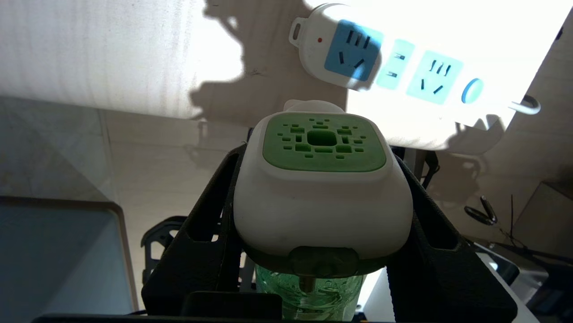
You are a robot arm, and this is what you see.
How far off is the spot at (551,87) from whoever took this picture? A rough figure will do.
39 inches.
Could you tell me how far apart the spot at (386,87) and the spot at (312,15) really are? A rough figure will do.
3 inches.
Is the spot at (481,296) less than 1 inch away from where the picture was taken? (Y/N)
N.
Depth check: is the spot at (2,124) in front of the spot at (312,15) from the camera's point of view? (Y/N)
N.
